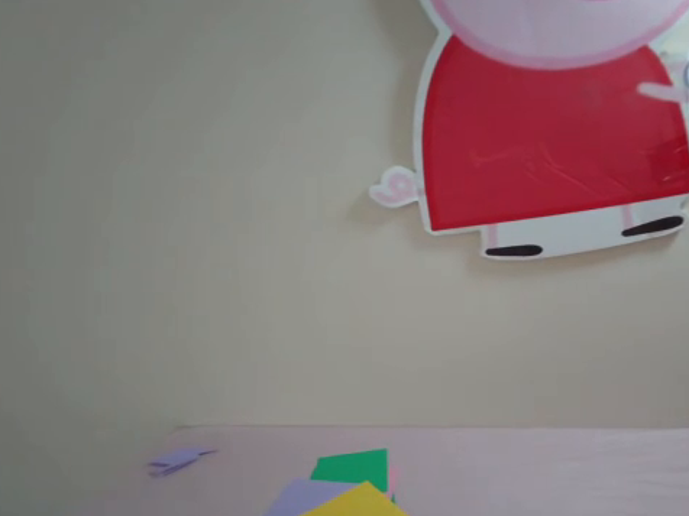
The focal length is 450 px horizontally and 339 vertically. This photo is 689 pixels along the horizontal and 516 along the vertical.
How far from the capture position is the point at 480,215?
1.403ft

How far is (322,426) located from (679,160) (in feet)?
1.876

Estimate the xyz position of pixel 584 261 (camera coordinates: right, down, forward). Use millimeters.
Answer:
(233, -1, 415)

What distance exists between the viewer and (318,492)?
47.3 cm

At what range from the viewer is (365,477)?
18.94 inches

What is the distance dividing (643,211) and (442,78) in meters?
0.224

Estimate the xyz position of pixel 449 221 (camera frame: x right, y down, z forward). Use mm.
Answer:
(101, -47, 443)

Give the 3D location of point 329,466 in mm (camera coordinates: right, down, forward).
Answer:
(-23, 333, 519)

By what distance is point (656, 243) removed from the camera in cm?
38.8

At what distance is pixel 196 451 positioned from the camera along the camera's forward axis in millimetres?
605

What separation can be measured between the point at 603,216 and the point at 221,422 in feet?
1.908

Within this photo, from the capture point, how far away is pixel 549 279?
1.415ft

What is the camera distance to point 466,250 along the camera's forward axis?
0.450 meters

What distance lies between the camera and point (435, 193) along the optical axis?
17.21 inches

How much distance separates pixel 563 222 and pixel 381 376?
31.9 centimetres

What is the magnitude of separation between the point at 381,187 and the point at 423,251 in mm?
88

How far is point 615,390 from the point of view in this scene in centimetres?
45.5

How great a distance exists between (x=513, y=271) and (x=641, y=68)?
233mm
